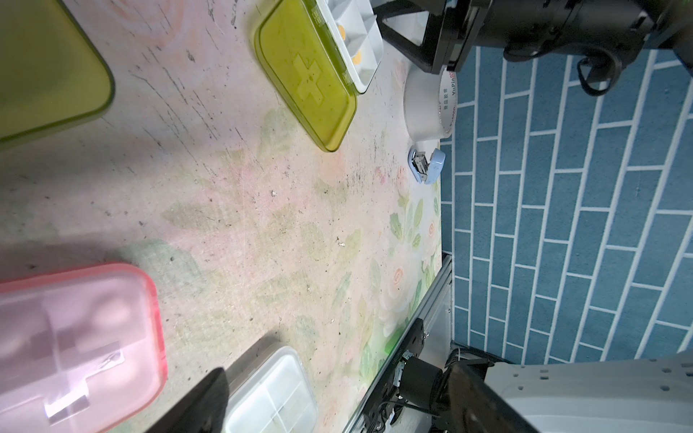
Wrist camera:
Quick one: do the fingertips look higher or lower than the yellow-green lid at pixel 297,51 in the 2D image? Lower
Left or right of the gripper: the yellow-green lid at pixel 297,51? left
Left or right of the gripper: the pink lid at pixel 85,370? left
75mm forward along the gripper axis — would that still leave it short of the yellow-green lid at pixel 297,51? Yep
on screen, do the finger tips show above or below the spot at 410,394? Above
